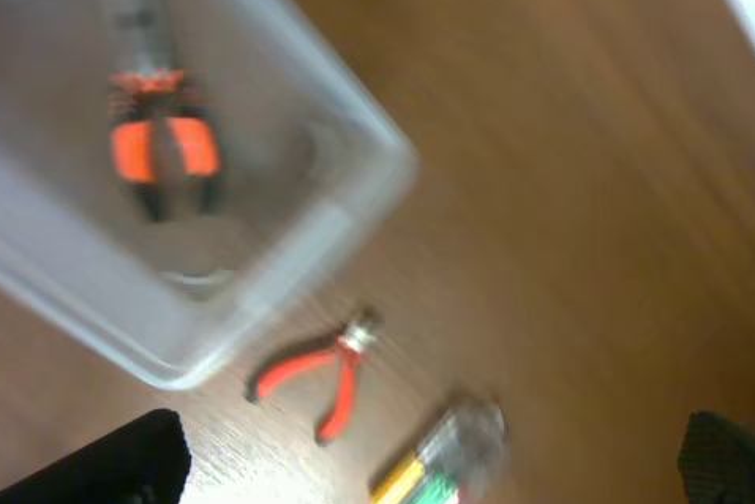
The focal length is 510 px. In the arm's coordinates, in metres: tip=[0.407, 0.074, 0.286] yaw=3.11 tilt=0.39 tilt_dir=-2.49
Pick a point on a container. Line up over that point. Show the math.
Container: at (168, 291)
Spot straight below the gripper: (320, 243)
Offset right in the picture ~ -0.098 m
Offset up in the picture ~ -0.042 m
Picture right, in the arm's axes = (cos(yaw), sin(yaw)) = (cos(3.11), sin(3.11)) = (-1.000, 0.032)
Picture up, in the arm's axes = (-sin(yaw), cos(yaw)) = (-0.032, -1.000)
Move = offset right * picture right + offset up * picture up = -0.098 * (-1.000, 0.032) + (-0.042) * (-0.032, -1.000) = (0.099, 0.039) m
Goal = tip + move = (0.407, 0.074) + (0.099, 0.039) = (0.506, 0.113) m
Distance to move = sqrt(0.099**2 + 0.039**2) = 0.106 m
Lined up before the move (within 0.02 m)? 0.106 >= 0.02, so no
